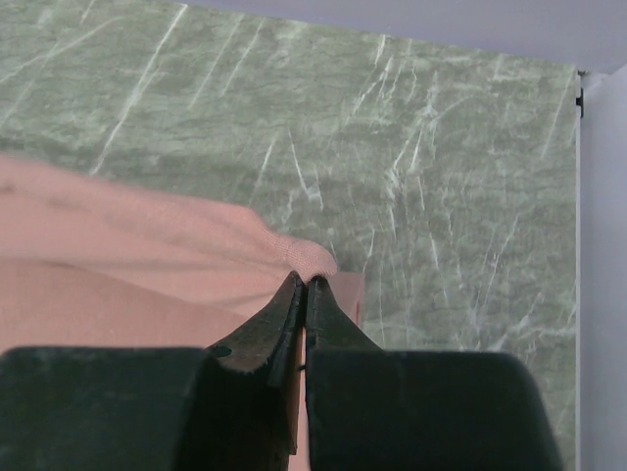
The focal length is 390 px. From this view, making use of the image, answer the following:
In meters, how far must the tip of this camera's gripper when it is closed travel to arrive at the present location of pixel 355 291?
0.127

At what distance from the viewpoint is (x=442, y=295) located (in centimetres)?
27.8

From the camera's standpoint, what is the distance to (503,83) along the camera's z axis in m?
0.312

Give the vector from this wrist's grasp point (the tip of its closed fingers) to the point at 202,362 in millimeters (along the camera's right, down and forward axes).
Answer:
(-5, -7, -115)

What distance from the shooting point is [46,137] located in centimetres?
27.9

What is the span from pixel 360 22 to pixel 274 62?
76mm

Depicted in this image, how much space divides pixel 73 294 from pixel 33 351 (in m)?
0.264

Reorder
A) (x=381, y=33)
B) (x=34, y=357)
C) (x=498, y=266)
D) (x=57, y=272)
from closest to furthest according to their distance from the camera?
(x=34, y=357) < (x=57, y=272) < (x=498, y=266) < (x=381, y=33)

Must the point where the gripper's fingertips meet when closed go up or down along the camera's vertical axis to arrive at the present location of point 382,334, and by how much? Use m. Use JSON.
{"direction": "down", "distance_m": 0.052}

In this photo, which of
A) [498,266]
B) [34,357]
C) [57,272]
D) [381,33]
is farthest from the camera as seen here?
[381,33]

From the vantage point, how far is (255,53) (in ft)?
0.990

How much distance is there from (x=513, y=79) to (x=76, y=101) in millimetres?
343

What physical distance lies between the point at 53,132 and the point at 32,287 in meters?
0.113

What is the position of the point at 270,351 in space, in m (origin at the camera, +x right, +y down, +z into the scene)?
(-0.010, 0.023, 0.075)

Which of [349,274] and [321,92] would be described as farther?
[321,92]

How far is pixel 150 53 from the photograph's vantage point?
296 mm

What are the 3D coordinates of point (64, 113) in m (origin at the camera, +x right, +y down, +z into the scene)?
(-0.191, -0.089, 0.283)

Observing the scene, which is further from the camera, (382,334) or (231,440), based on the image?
(382,334)

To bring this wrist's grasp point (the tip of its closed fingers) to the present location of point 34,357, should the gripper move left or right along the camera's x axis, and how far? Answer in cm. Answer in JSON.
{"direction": "left", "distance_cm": 2.0}

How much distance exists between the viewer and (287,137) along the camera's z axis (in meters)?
0.291

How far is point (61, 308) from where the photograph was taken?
254 millimetres

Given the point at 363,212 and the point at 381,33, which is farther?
the point at 381,33

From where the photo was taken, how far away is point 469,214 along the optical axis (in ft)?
0.954

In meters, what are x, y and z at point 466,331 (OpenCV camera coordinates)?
(0.104, 0.070, 0.275)

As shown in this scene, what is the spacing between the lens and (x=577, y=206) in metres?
0.298

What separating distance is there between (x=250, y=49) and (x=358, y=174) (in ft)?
0.430

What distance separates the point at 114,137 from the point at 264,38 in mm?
138
